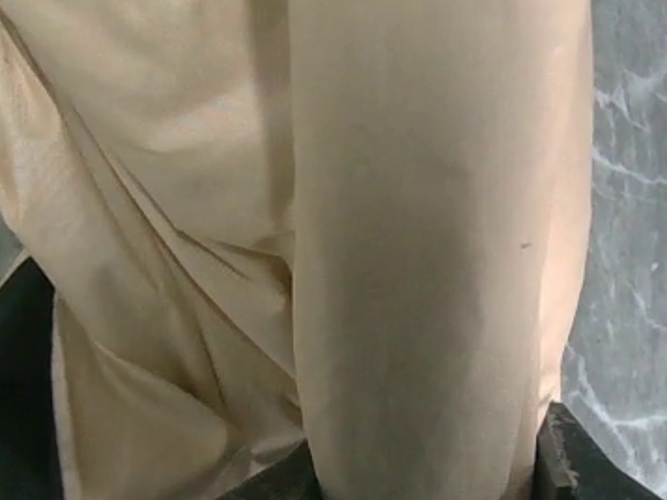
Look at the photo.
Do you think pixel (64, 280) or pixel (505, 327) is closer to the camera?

Pixel (505, 327)

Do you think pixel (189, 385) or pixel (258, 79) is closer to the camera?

Pixel (258, 79)

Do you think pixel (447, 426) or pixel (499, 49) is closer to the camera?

Pixel (499, 49)

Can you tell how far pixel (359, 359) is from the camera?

9.8 cm

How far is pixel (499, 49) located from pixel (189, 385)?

7.6 cm

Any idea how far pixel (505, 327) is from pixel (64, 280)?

6.0 cm

